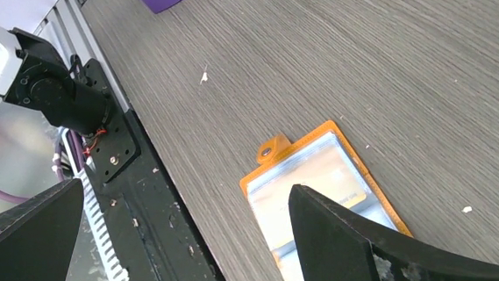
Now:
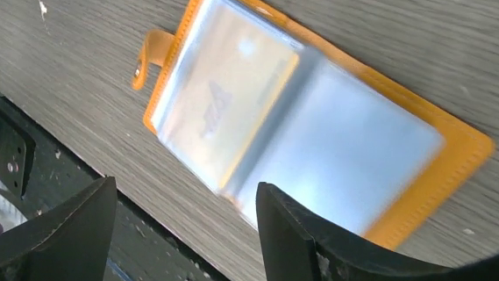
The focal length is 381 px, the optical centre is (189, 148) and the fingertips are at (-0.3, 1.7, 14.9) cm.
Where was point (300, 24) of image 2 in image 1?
[373, 179]
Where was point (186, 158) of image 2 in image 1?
[261, 219]
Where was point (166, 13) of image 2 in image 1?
[292, 128]
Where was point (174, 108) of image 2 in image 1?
[269, 185]
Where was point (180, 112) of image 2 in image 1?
[271, 190]
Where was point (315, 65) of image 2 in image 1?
[373, 205]
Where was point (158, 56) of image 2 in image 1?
[276, 150]
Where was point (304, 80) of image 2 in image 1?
[363, 209]
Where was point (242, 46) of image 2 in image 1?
[334, 173]
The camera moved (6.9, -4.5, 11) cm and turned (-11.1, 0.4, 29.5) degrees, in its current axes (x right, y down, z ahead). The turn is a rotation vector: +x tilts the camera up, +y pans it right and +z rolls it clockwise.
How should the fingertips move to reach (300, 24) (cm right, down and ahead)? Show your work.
In image 1: (373, 179)
Lens distortion: small
Corrected for the turn = (373, 179) rotated by (11.1, -0.4, -29.5) degrees = (347, 12)
Parallax in x = 347 - 300 = 47 px
Pixels from centre = 347 - 189 = 158 px
Depth = (focal length * move right - pixels from centre * move ahead) / parallax = (381 * 6.9 - 158 * 11) / 47 = (2628.9 - 1738) / 47 = 890.9 / 47 = 19.0 cm
Right of the camera = (x - centre x) * depth / focal length = (300 - 189) * 19.0 / 381 = 5.5 cm
Down from the camera = (y - centre y) * depth / focal length = (24 - 148) * 19.0 / 381 = -6.2 cm
From the fingertips = (right, down, depth) - fingertips = (5.5, -6.2, 19.0) - (-0.3, 1.7, 14.9) = (5.8, -7.9, 4.1) cm
Would closing now pinch that exact spot? no
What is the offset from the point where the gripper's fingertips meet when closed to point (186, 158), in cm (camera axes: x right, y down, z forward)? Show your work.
In image 1: (261, 219)
Lens distortion: small
Corrected for the turn = (261, 219) rotated by (11.1, -0.4, -29.5) degrees = (265, 104)
Parallax in x = 265 - 186 = 79 px
Pixels from centre = 265 - 189 = 76 px
Depth = (focal length * move right - pixels from centre * move ahead) / parallax = (381 * 6.9 - 76 * 11) / 79 = (2628.9 - 836) / 79 = 1792.9 / 79 = 22.7 cm
Right of the camera = (x - centre x) * depth / focal length = (186 - 189) * 22.7 / 381 = -0.2 cm
Down from the camera = (y - centre y) * depth / focal length = (158 - 148) * 22.7 / 381 = 0.6 cm
From the fingertips = (right, down, depth) - fingertips = (-0.2, 0.6, 22.7) - (-0.3, 1.7, 14.9) = (0.1, -1.1, 7.8) cm
Would closing now pinch that exact spot? no
